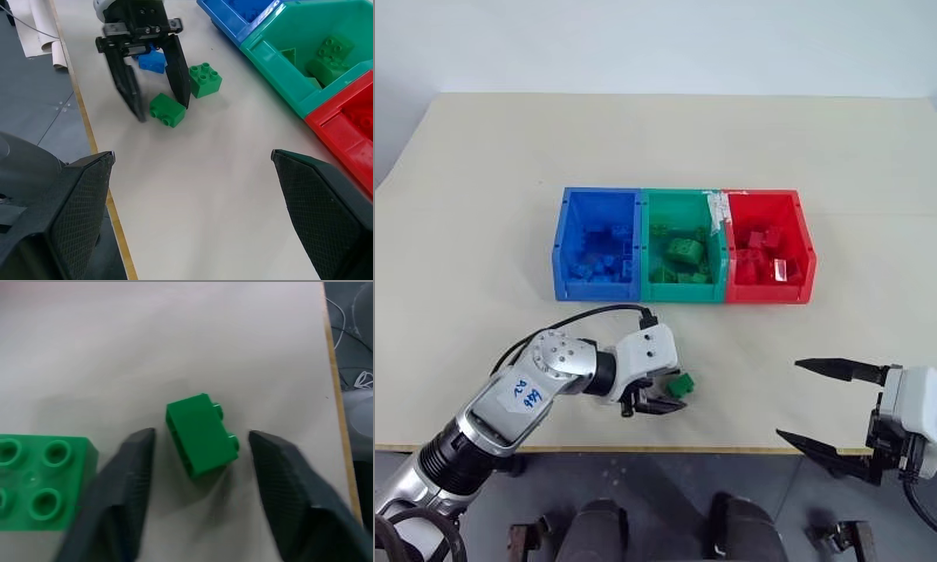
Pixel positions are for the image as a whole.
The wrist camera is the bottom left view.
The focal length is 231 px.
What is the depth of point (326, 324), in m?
0.142
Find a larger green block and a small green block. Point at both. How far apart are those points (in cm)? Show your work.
Larger green block: at (38, 481), depth ≈ 7.7 cm
Small green block: at (201, 435), depth ≈ 9.3 cm
Difference across the image ≈ 5.8 cm
Depth difference = 9.3 − 7.7 = 1.6 cm
Total distance = √(difference across the image² + depth difference²) = √(5.8² + 1.6²) = 6.0 cm
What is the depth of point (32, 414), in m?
0.105
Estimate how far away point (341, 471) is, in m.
0.105
